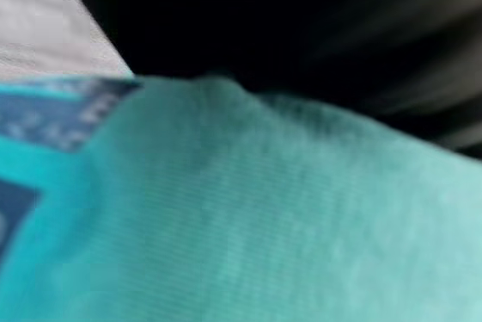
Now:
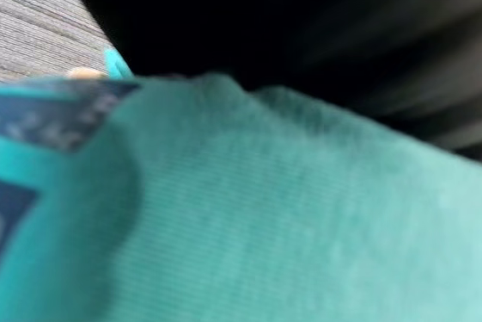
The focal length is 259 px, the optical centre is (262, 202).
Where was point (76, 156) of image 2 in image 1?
moved
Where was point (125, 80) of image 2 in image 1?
on the gripper
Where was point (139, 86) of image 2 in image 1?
on the gripper
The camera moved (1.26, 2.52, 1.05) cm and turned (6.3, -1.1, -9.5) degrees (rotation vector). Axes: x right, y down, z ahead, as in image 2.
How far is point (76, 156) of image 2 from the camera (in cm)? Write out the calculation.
Same point in image 1: it moved, so can't triangulate
Estimated depth ≈ 5.1 cm
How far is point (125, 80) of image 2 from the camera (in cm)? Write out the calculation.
Same point in image 1: it moves with the camera, so can't triangulate
Estimated depth ≈ 6.1 cm
